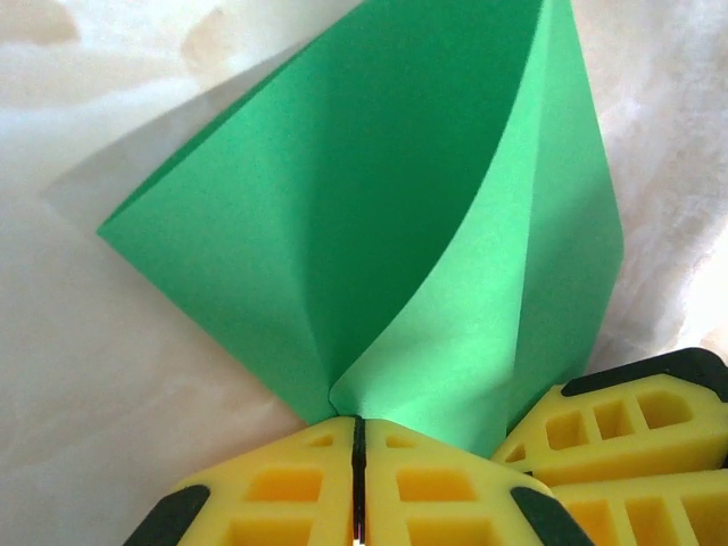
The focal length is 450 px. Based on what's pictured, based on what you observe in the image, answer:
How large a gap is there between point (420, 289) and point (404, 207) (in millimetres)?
17

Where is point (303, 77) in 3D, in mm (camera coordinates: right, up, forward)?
(-8, 29, 65)

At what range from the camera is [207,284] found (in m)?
0.07

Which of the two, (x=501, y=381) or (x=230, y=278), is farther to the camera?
(x=501, y=381)

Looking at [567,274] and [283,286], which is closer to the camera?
[283,286]

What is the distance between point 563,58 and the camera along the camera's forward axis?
9.3 cm

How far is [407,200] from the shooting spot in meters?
0.08

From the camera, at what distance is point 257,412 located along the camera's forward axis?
8.1 centimetres

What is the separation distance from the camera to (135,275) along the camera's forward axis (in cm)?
6.3

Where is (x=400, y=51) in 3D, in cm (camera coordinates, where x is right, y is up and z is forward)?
(0.7, 3.5, 7.0)

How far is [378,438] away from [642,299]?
121 millimetres

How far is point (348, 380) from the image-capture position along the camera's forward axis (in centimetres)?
8.6

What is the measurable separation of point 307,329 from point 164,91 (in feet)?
0.14

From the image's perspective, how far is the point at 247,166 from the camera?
0.06 metres

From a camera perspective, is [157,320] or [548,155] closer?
[157,320]

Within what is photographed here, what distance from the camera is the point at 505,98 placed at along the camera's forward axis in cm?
7.3

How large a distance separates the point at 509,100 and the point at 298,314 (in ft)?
0.16

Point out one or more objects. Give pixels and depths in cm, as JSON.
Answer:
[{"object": "green sheet", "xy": [375, 228], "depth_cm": 7.6}]
